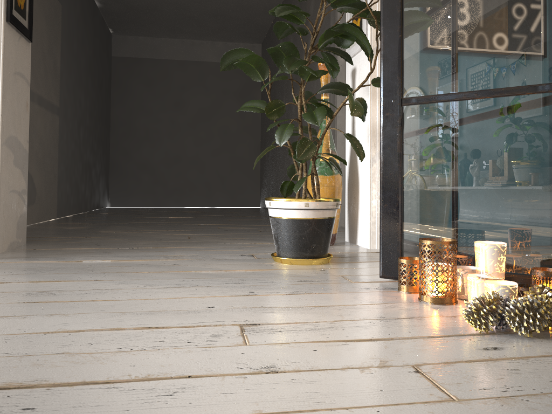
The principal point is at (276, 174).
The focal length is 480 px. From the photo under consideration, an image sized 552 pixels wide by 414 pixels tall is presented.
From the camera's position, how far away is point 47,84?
464 centimetres

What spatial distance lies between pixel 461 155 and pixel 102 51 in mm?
6975

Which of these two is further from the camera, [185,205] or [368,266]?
[185,205]

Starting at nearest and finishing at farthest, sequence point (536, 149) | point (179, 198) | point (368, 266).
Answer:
point (536, 149) → point (368, 266) → point (179, 198)

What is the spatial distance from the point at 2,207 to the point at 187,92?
6308 mm

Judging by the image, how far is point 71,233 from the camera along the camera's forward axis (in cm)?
345

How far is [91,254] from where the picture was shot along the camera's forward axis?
2.40m

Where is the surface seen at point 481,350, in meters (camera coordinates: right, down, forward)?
(0.43, 0.37, 1.01)

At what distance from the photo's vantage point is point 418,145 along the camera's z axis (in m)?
1.71

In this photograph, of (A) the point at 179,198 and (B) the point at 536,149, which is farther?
(A) the point at 179,198

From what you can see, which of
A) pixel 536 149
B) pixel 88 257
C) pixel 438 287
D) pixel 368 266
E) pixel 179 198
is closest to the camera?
pixel 438 287

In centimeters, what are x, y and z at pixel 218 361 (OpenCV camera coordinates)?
(-11, 36, 92)

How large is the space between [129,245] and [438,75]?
1967 mm

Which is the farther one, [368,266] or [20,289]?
[368,266]

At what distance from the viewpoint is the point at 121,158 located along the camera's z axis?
8291 mm

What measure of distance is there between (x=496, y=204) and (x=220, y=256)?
4.28 feet

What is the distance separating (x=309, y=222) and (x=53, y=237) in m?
1.93

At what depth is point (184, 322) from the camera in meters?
1.18

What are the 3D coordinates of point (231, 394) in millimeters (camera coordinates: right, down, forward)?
(-73, 360, 778)

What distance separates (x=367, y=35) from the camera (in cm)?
278

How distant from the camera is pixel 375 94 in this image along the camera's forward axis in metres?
2.75

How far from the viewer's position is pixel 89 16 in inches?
255

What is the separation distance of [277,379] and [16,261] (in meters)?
1.73
